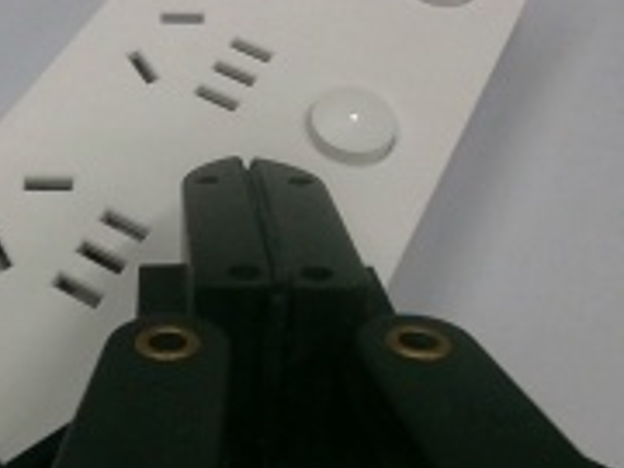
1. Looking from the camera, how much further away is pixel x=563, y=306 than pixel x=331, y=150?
0.028 m
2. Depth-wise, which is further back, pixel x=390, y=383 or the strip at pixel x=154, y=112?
the strip at pixel x=154, y=112
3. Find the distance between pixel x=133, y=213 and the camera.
0.116 m
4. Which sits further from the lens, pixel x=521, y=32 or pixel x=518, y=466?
pixel x=521, y=32
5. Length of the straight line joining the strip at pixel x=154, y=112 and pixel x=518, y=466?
0.087 m
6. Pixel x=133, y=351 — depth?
0.072 m
